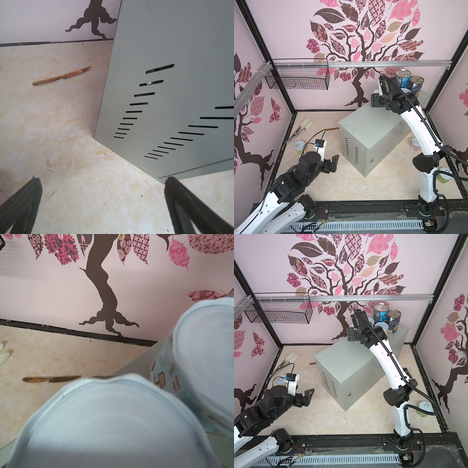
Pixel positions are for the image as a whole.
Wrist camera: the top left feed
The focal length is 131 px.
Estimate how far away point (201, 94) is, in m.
0.130
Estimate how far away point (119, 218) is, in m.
0.285
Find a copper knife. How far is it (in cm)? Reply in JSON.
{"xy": [62, 76], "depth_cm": 46.2}
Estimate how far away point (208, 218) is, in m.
0.060
